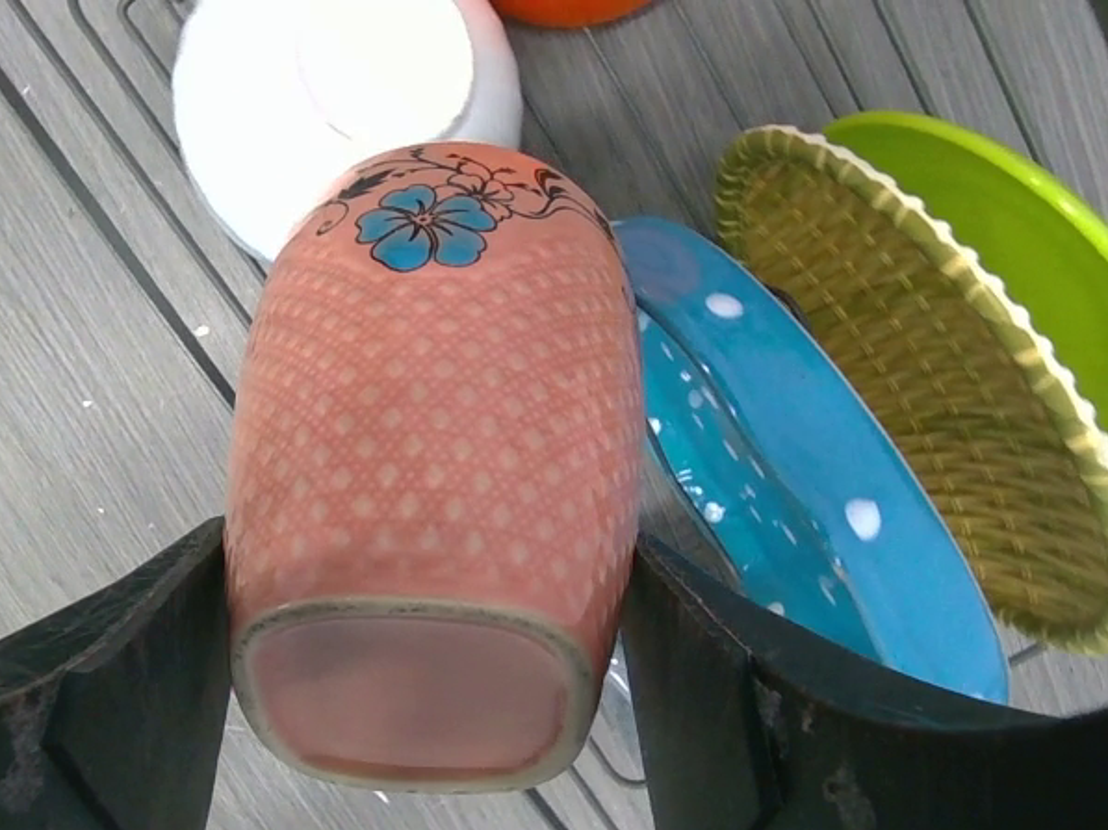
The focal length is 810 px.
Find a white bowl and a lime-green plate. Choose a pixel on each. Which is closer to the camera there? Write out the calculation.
White bowl: pixel (314, 82), depth ≈ 22.9 cm
Lime-green plate: pixel (1064, 260), depth ≈ 20.4 cm
Depths: 20.4 < 22.9
Answer: lime-green plate
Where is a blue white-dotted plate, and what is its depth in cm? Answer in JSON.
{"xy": [800, 491], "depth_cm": 16.0}
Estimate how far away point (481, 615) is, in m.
0.10
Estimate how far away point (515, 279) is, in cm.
12.8
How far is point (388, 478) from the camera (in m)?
0.11
